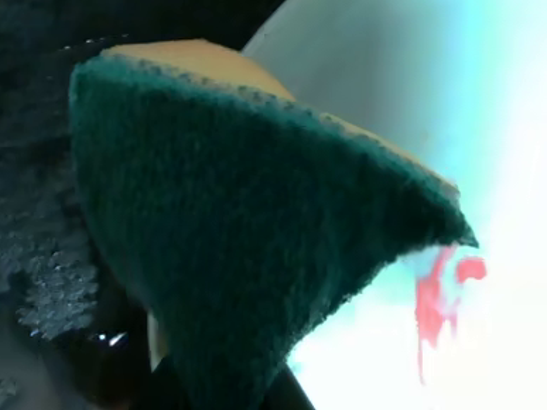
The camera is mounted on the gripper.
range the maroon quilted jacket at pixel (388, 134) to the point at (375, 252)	not in this picture
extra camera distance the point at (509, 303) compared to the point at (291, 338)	5.1 centimetres
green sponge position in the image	(248, 226)
